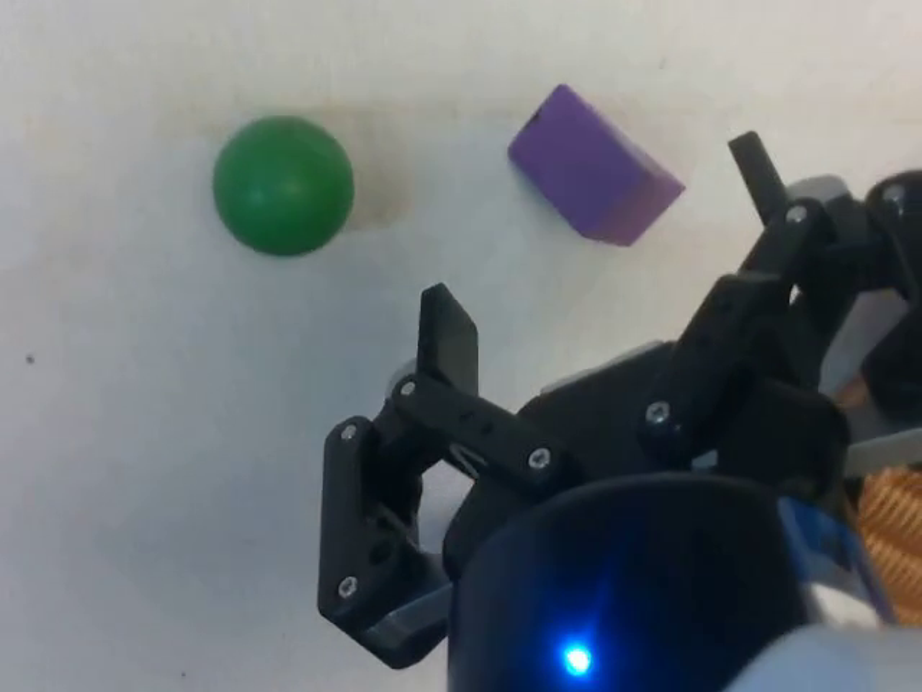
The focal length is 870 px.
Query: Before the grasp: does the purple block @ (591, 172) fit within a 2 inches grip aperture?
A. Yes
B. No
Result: A
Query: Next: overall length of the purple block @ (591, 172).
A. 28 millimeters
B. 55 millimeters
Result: B
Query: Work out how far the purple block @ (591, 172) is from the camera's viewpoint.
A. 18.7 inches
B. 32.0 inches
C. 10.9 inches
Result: C
